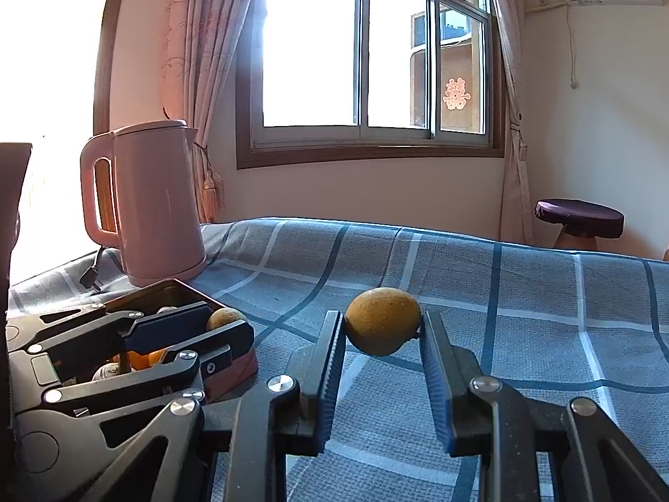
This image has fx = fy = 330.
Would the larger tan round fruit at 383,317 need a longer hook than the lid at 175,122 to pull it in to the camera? no
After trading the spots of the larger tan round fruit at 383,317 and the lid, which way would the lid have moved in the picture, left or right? right
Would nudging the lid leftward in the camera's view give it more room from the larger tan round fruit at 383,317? yes
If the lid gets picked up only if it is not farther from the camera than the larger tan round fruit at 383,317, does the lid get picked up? no
